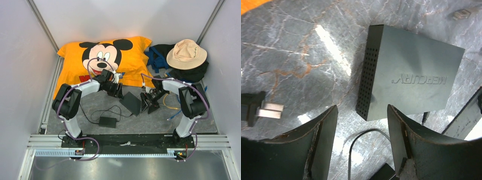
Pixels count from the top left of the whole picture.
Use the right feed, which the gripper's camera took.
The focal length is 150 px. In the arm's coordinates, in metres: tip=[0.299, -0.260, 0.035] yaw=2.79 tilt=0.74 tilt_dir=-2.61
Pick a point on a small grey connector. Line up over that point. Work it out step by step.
Small grey connector: pixel (461, 14)
Spot straight below the gripper: (350, 100)
Offset right in the image ≈ 0.193 m
Offset up in the image ≈ 0.103 m
Image right, in the arm's axes = (cos(yaw), sin(yaw)) = (cos(2.79), sin(2.79)) = (-0.939, 0.344)
Image up, in the arm's axes = (-sin(yaw), cos(yaw)) = (-0.344, -0.939)
Move = offset right · image right + offset up · image up = 0.193 · (-0.939, 0.344) + 0.103 · (-0.344, -0.939) = (-0.217, -0.030) m
Target = tip + move = (0.299, -0.260) + (-0.217, -0.030) = (0.082, -0.290) m
Distance to move = √((-0.217)² + (-0.030)²) = 0.219 m
Already lined up (within 0.02 m)? 0.219 ≥ 0.02, so no
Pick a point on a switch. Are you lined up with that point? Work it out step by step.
Switch: pixel (414, 75)
Spot straight below the gripper: (350, 100)
Offset right in the image ≈ 0.074 m
Offset up in the image ≈ 0.025 m
Image right, in the arm's axes = (cos(yaw), sin(yaw)) = (cos(2.79), sin(2.79)) = (-0.939, 0.344)
Image up, in the arm's axes = (-sin(yaw), cos(yaw)) = (-0.344, -0.939)
Move = offset right · image right + offset up · image up = 0.074 · (-0.939, 0.344) + 0.025 · (-0.344, -0.939) = (-0.078, 0.002) m
Target = tip + move = (0.299, -0.260) + (-0.078, 0.002) = (0.221, -0.258) m
Distance to move = √((-0.078)² + 0.002²) = 0.078 m
Lined up (within 0.02 m)? 0.078 ≥ 0.02, so no
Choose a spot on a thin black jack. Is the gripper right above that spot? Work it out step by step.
Thin black jack: pixel (424, 118)
Spot straight below the gripper: (350, 100)
Offset right in the image ≈ 0.142 m
Offset up in the image ≈ -0.067 m
Image right, in the arm's axes = (cos(yaw), sin(yaw)) = (cos(2.79), sin(2.79)) = (-0.939, 0.344)
Image up, in the arm's axes = (-sin(yaw), cos(yaw)) = (-0.344, -0.939)
Move = offset right · image right + offset up · image up = 0.142 · (-0.939, 0.344) + (-0.067) · (-0.344, -0.939) = (-0.110, 0.112) m
Target = tip + move = (0.299, -0.260) + (-0.110, 0.112) = (0.189, -0.148) m
Distance to move = √((-0.110)² + 0.112²) = 0.157 m
Lined up (within 0.02 m)? 0.157 ≥ 0.02, so no
